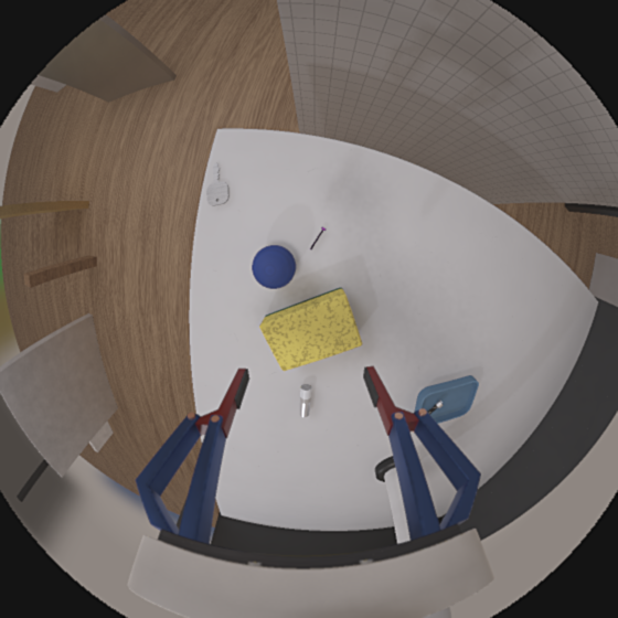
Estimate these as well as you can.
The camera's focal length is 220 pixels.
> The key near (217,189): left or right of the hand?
Left
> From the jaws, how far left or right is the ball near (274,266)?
Left: 1.1 in
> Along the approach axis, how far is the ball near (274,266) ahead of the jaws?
~2.3 in
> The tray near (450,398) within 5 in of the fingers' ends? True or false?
False
